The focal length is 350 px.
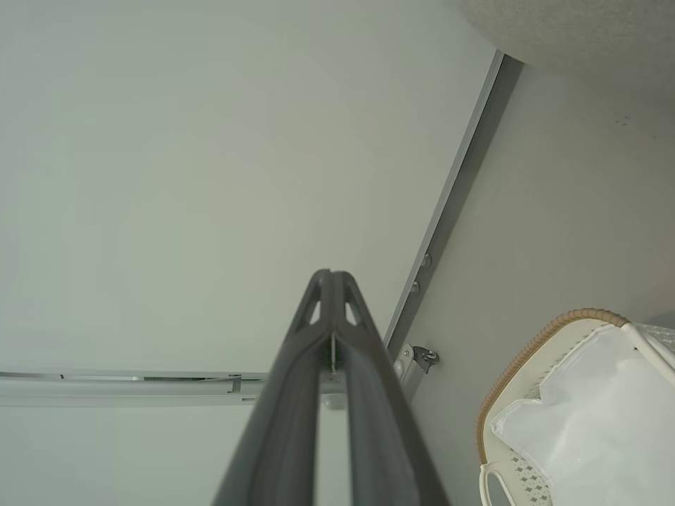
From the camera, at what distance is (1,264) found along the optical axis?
69.2 centimetres

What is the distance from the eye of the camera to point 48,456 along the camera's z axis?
2.130 feet

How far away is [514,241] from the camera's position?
70.4 cm

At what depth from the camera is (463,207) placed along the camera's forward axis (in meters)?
0.885

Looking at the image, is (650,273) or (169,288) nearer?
(650,273)

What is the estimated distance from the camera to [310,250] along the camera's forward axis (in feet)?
2.730

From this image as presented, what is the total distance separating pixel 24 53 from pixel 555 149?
0.920m

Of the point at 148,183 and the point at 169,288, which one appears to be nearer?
the point at 148,183

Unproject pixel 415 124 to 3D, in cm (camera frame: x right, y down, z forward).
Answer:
(15.6, -25.9, 71.5)

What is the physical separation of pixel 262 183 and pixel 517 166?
1.732 feet

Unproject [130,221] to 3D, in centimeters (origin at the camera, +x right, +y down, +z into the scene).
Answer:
(-44.0, -6.9, 71.2)

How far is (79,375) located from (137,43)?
0.865 m

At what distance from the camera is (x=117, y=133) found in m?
0.628

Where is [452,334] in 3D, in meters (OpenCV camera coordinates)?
(0.289, 0.205, 0.859)

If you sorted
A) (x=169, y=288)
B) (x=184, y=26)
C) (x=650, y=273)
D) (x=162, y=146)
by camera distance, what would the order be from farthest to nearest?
(x=169, y=288) → (x=162, y=146) → (x=184, y=26) → (x=650, y=273)

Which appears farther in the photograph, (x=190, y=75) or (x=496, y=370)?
(x=496, y=370)

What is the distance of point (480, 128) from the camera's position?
2.448ft

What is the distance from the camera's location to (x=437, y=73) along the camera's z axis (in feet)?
2.206

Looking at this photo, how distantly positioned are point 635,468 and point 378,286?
2.026 feet

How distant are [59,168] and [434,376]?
0.977 m

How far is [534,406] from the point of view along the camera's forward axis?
471 mm

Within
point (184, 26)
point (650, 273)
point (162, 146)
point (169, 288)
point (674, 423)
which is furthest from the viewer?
point (169, 288)

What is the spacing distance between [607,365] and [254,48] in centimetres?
71.4
